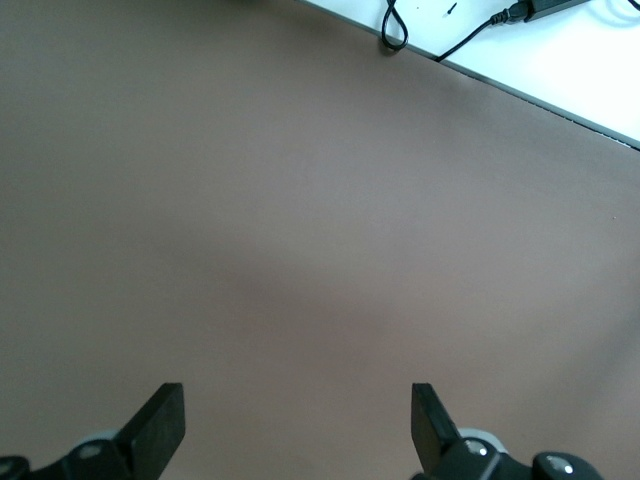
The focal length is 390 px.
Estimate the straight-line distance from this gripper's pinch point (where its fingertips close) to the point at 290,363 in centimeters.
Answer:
43.2

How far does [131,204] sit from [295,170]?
246 millimetres

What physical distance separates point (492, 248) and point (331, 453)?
0.392 meters

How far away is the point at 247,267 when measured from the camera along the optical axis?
570mm

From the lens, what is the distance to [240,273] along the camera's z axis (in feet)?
1.873

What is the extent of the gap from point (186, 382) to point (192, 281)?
0.506 ft

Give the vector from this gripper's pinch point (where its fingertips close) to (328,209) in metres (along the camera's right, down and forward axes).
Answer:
(0.018, -0.113, 0.401)

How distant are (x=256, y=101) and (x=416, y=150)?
24.1cm

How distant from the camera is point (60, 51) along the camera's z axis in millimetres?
552

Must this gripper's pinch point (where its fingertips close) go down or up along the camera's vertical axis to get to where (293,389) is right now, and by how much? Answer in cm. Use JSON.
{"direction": "down", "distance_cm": 15.6}

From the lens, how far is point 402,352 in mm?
577

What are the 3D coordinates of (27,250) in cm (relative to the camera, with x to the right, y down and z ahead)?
(-43.8, 0.9, 56.9)

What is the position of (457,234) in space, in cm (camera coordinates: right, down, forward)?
(19.7, -1.4, 56.7)

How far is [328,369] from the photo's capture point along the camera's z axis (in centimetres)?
57.9

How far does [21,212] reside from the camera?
0.566m

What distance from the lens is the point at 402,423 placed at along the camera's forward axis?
0.584 metres

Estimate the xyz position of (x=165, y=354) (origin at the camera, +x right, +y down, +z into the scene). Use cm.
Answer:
(-23.6, 16.5, 57.9)

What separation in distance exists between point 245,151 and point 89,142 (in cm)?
22.8

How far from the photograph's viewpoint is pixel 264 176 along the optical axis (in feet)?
1.845

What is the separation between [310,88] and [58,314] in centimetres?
50.2

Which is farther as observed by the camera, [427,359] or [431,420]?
[427,359]

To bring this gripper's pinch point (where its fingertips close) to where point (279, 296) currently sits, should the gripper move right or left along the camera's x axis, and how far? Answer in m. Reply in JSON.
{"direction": "left", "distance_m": 0.054}

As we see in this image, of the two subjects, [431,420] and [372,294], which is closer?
[431,420]

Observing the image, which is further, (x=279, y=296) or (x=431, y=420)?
(x=279, y=296)

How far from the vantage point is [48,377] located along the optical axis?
581 millimetres
